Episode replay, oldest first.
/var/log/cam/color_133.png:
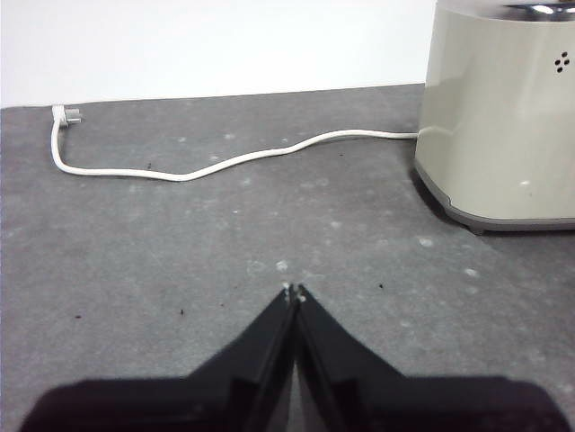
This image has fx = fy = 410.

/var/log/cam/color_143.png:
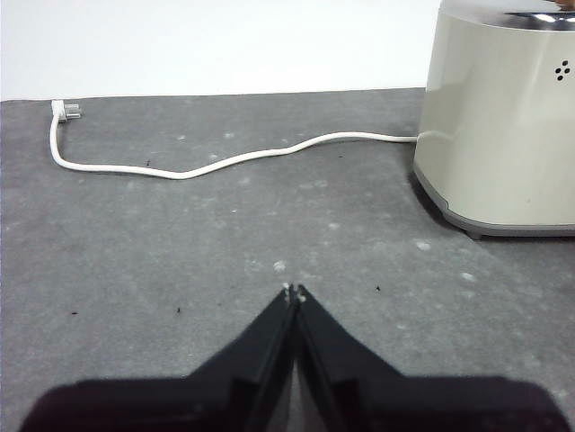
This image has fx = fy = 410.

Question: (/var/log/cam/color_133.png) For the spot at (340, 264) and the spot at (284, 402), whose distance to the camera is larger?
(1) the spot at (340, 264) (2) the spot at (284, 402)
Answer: (1)

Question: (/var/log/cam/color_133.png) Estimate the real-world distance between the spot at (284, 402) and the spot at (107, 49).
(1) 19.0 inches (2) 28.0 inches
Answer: (2)

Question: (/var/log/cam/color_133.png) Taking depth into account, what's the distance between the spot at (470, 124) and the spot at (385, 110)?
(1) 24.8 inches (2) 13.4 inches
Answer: (2)

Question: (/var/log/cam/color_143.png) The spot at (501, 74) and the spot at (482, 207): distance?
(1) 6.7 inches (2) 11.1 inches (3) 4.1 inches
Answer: (3)

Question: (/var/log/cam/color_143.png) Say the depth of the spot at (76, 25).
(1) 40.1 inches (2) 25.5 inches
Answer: (2)

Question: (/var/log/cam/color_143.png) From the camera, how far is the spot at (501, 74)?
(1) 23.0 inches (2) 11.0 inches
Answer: (2)

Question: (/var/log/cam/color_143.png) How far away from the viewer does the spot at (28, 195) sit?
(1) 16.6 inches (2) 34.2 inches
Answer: (1)

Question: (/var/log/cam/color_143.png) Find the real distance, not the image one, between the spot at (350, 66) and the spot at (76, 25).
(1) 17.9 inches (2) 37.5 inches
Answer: (1)

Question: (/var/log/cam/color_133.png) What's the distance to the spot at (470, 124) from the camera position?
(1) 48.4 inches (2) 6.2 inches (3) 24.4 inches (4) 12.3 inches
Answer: (4)

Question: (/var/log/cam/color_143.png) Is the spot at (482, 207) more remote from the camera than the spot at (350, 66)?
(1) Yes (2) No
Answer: (2)

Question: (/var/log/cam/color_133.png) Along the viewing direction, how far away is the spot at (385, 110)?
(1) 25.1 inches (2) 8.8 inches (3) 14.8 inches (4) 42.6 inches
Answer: (1)

